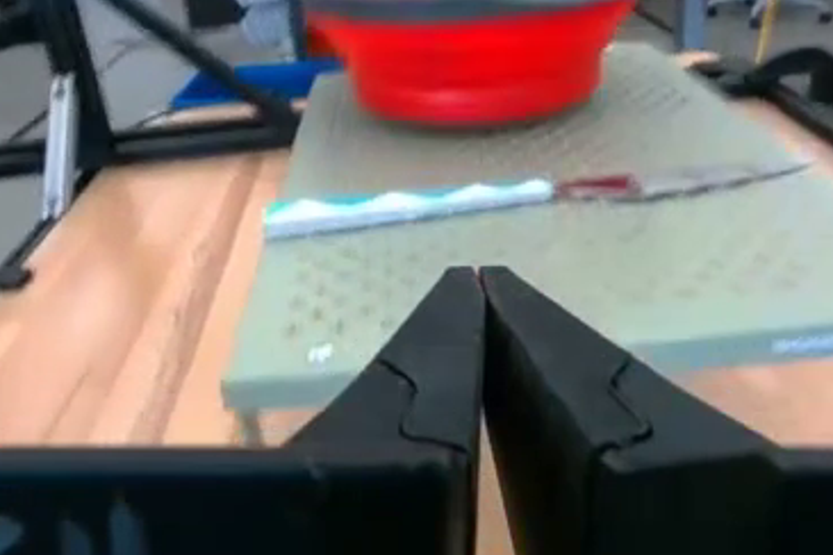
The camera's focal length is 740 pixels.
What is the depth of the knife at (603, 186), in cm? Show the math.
Actual size ~ 22.1 cm
Endpoints: (265, 222), (806, 166)
Size in the image = sqrt((806 - 265)**2 + (222 - 166)**2) = 544 px
Distance from the camera = focal length * actual size / size in the image = 740 * 22.1 / 544 = 30.1 cm
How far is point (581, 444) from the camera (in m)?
0.060
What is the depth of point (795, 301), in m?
0.219
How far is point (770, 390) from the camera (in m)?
0.398
